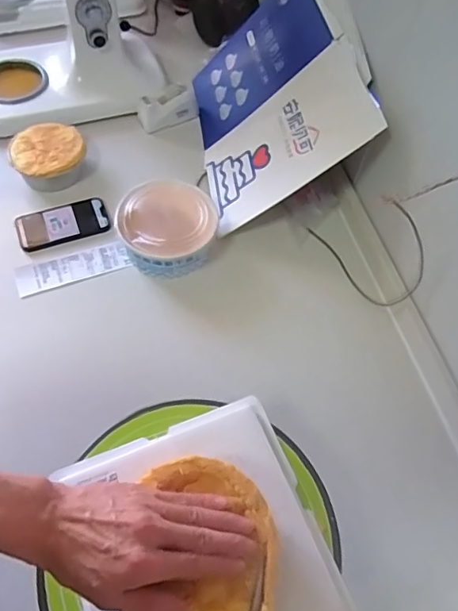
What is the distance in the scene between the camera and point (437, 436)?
0.711 metres

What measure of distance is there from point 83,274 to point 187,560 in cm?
51.8

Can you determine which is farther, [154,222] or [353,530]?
[154,222]

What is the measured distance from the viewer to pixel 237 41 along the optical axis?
0.986m

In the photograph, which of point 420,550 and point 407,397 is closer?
point 420,550

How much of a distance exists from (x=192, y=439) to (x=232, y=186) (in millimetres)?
492

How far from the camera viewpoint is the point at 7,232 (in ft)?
2.779

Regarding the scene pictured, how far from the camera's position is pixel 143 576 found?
38.6cm

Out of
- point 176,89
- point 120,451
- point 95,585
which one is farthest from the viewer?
point 176,89

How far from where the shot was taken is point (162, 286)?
31.80 inches

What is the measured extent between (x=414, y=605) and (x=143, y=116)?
0.897 meters

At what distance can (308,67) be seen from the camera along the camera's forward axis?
83.1 centimetres

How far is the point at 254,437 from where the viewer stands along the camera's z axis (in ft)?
1.801

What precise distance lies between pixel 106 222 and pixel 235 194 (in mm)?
229

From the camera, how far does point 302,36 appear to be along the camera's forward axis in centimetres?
85.1

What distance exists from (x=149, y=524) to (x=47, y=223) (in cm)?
59.8

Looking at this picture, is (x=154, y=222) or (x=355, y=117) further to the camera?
(x=154, y=222)

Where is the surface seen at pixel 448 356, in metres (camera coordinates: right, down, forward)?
(0.306, 0.071, 0.702)

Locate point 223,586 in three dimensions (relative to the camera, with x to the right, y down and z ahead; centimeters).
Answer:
(-0.4, 23.0, 41.6)

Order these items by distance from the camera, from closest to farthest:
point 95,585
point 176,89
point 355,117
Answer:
1. point 95,585
2. point 355,117
3. point 176,89

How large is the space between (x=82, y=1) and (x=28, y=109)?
0.707 ft

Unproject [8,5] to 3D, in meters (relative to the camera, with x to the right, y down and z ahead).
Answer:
(-0.479, -0.651, 1.068)

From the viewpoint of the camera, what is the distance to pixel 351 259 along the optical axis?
84.8 centimetres
